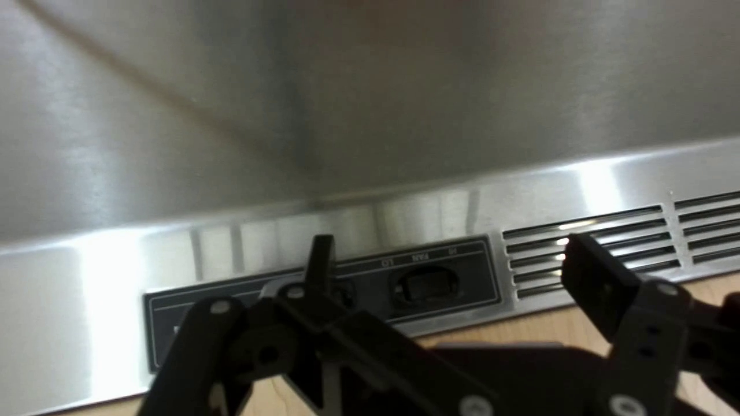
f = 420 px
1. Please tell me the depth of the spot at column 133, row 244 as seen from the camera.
Roughly 0.172 meters from the viewpoint.
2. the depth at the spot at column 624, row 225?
I'd estimate 0.198 meters.
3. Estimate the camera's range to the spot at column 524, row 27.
0.124 meters from the camera.
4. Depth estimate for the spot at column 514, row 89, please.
0.145 meters.
